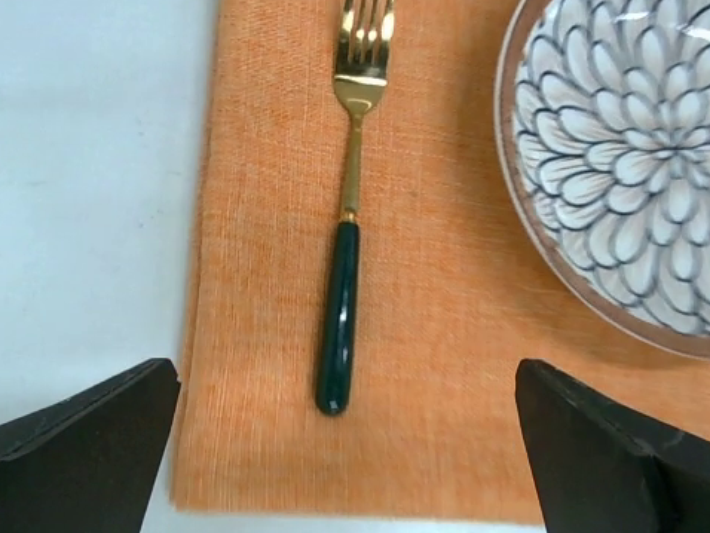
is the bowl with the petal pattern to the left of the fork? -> No, it's to the right.
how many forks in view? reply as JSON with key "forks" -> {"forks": 1}
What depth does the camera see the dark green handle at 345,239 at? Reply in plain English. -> I'd estimate 9.8 inches.
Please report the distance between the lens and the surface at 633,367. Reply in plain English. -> 10.4 inches from the camera.
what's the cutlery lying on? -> An orange cloth placemat.
